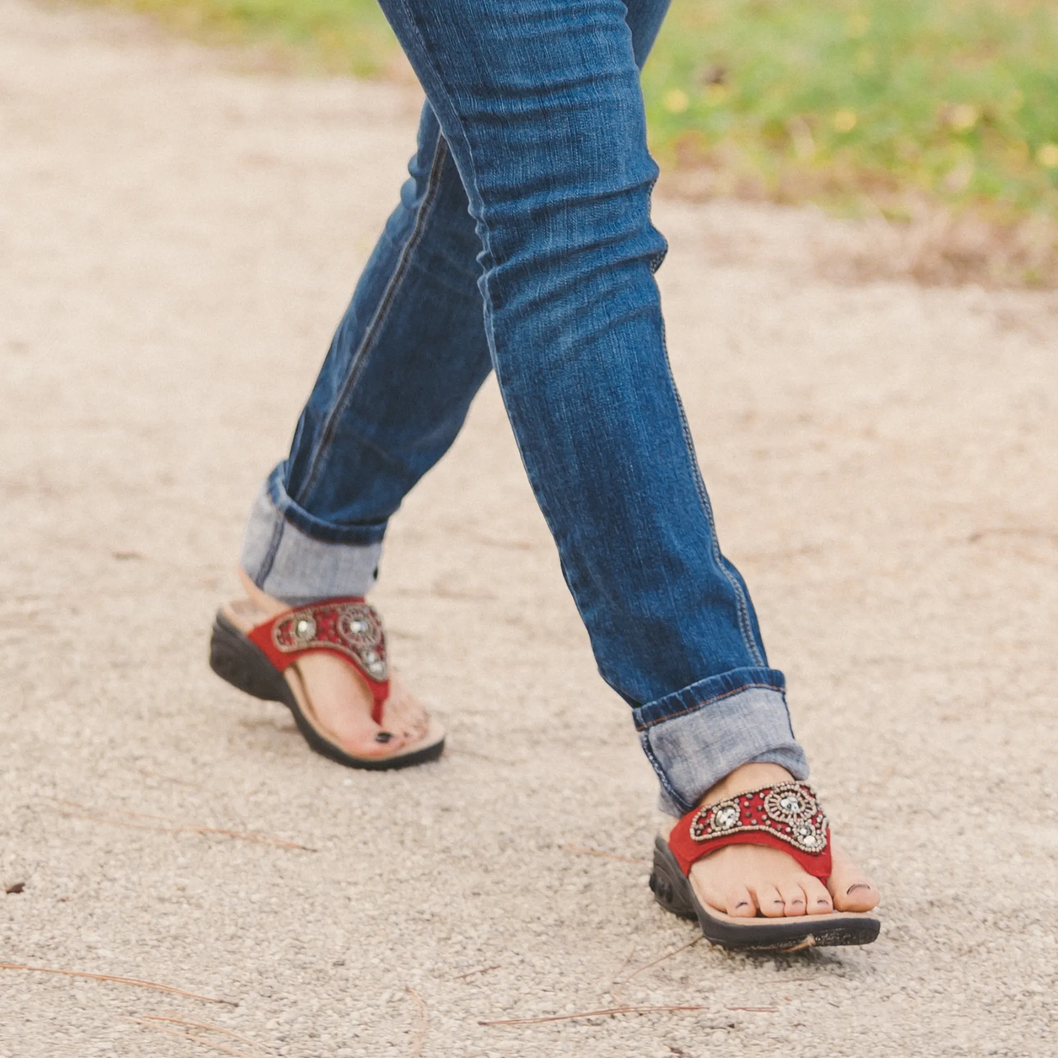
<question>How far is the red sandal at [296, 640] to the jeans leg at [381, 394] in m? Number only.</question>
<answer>0.2</answer>
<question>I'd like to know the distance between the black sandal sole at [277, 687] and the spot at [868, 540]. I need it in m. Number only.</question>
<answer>0.8</answer>
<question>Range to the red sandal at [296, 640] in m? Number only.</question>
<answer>2.0</answer>
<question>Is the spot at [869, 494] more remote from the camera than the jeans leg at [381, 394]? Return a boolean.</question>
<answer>true</answer>
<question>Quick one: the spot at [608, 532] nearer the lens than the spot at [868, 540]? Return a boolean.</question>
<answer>true</answer>
